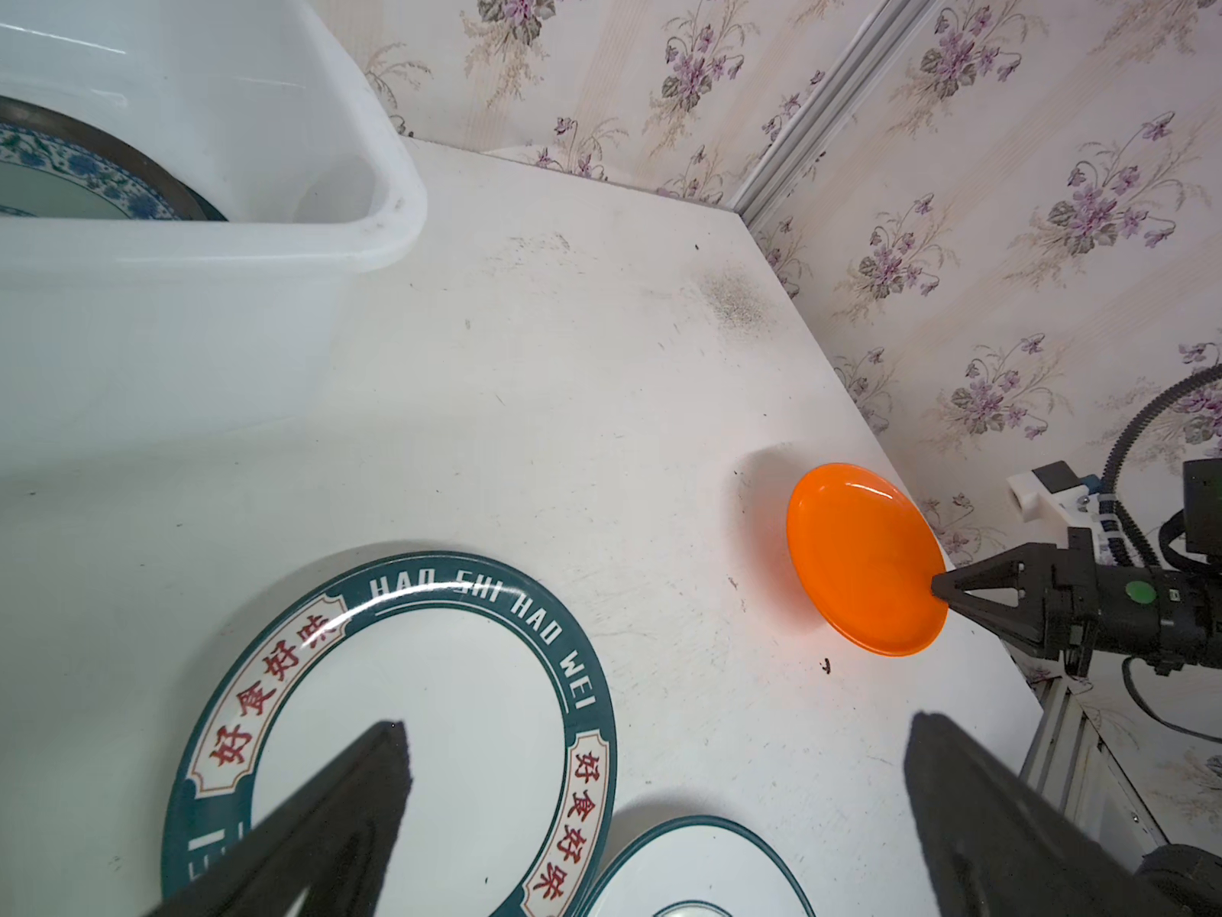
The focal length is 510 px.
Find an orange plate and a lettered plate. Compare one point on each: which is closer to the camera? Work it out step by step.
Orange plate: pixel (863, 542), depth ≈ 44.3 cm
Lettered plate: pixel (435, 641), depth ≈ 26.1 cm
Depths: 26.1 < 44.3
Closer: lettered plate
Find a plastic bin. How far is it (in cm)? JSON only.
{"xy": [119, 332], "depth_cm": 16.4}
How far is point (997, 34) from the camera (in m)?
0.576
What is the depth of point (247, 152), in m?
0.282
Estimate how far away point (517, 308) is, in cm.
41.2
